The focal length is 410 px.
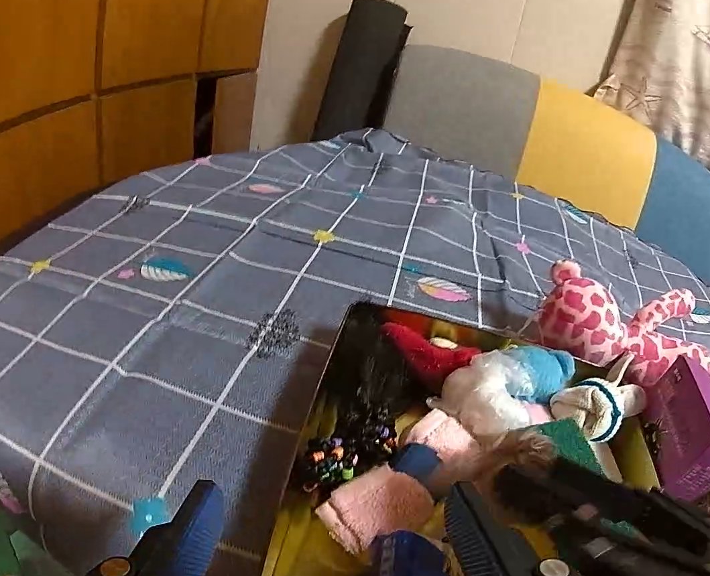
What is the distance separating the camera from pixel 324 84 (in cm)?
130.0

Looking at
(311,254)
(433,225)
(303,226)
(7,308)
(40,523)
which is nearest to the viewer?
(40,523)

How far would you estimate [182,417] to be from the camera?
0.899ft

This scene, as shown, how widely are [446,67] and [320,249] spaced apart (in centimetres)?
80.6

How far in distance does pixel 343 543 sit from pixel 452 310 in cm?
32.1

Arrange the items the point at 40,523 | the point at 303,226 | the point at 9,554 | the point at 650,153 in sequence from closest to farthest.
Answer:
the point at 9,554 < the point at 40,523 < the point at 303,226 < the point at 650,153

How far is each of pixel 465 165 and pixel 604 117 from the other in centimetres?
44.8

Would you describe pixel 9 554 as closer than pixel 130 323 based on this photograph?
Yes

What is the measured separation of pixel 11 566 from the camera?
0.492ft

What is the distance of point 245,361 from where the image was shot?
33.8 cm

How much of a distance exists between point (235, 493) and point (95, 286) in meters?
0.294

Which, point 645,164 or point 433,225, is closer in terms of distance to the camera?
point 433,225

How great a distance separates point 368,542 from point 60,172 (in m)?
0.802

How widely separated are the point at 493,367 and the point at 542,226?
597 millimetres

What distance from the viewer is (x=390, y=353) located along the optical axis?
331 mm

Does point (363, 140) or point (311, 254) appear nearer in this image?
point (311, 254)

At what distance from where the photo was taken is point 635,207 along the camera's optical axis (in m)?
0.957

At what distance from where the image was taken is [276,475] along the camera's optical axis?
0.252 metres

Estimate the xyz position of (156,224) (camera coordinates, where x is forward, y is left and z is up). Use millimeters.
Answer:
(527, 272, 99)

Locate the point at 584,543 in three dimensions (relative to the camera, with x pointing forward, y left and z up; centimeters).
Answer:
(10.2, -7.9, -8.0)

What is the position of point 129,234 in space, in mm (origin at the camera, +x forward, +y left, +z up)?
(499, 300, 86)

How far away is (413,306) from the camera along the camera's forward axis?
0.456 metres

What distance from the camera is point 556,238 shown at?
0.754 meters
